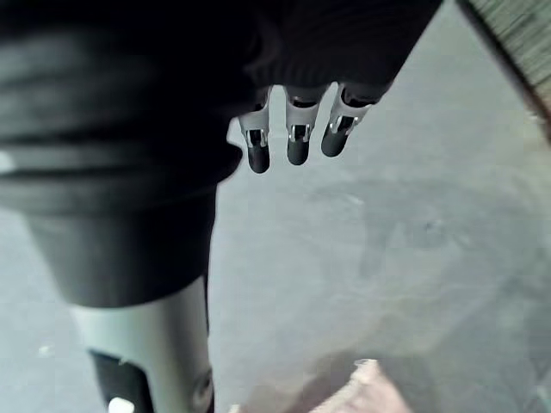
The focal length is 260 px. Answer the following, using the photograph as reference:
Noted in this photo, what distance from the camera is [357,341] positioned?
10.59 inches

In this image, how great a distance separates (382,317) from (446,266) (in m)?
0.12

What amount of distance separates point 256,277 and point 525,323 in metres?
0.37

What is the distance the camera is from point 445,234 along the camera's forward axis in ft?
1.13

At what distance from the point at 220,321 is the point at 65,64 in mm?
235

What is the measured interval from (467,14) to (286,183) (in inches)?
25.19

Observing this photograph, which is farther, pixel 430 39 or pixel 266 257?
pixel 430 39

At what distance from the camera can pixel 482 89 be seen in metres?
0.48

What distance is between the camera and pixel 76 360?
0.20 metres

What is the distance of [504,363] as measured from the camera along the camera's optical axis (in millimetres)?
310

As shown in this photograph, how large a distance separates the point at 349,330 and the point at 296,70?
0.884ft

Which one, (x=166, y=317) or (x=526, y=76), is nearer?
(x=166, y=317)

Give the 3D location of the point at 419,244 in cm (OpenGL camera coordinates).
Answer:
(19.2, -3.6, -32.8)

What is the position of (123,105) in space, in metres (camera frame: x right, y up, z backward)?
(-0.023, 0.018, -0.042)

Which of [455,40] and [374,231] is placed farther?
[455,40]

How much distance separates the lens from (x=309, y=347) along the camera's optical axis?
25.4 centimetres

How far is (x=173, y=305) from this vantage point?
2.53 inches

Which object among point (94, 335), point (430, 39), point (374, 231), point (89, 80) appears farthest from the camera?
point (430, 39)

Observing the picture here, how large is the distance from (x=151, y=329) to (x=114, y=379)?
0.056 ft

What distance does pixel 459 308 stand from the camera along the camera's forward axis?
1.035 ft

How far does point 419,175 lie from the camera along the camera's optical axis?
366mm

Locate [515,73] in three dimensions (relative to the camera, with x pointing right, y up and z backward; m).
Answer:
(0.523, 0.301, -0.538)

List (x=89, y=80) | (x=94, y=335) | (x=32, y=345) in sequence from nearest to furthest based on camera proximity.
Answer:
(x=89, y=80) → (x=94, y=335) → (x=32, y=345)
